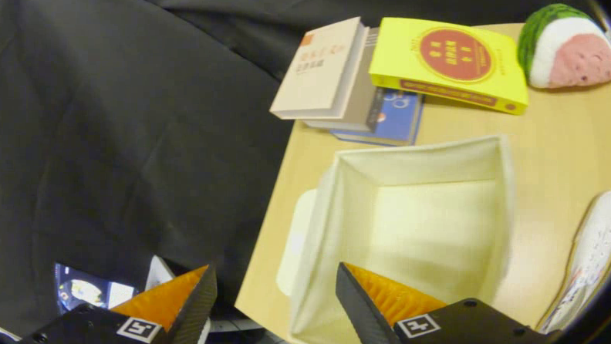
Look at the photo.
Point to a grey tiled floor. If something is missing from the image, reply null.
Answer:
null
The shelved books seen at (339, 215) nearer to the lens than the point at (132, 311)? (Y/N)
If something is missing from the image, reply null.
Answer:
null
Where in the image do you see any box, and how far from the camera (in centimetres)? If something is missing from the image, reply null.
Answer:
(420, 223), 33.4 cm
Is the point at (384, 145) out past 90 cm from the camera? (Y/N)
Answer:
N
If I'm looking through this camera, how far away is the point at (192, 29)?
Answer:
63.2 cm
Distance between the books seen at (334, 77) and the point at (369, 112) please
If something is missing from the image, reply null.
Answer:
9.4 cm
